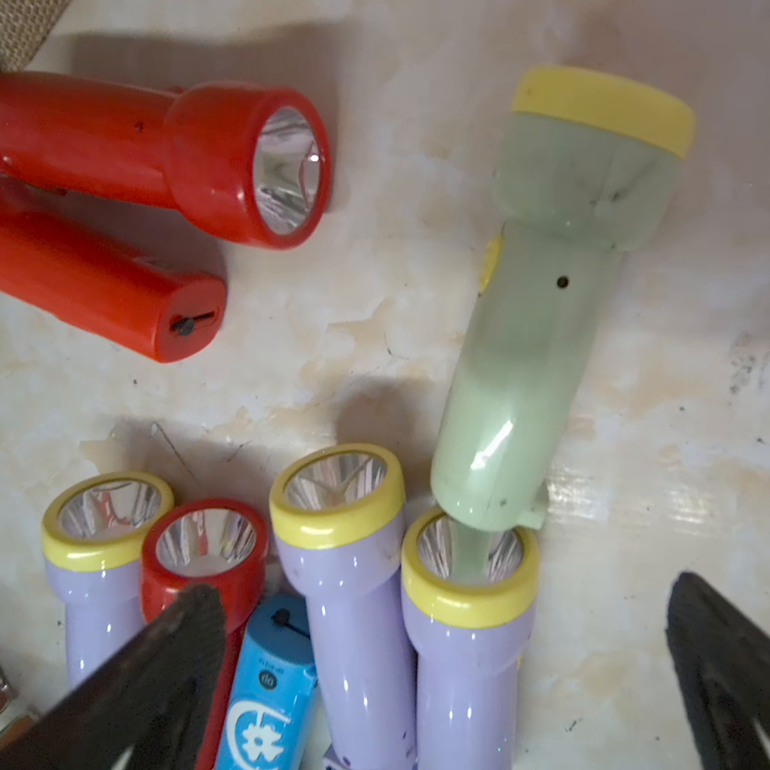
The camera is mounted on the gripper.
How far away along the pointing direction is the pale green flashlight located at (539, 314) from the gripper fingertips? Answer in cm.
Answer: It's 5.1 centimeters.
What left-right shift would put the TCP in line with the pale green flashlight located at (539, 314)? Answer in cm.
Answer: It's 2.4 centimeters to the right.
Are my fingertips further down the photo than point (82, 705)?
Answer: No.
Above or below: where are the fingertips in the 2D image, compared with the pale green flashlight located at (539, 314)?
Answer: In the 2D image, the fingertips are below the pale green flashlight located at (539, 314).
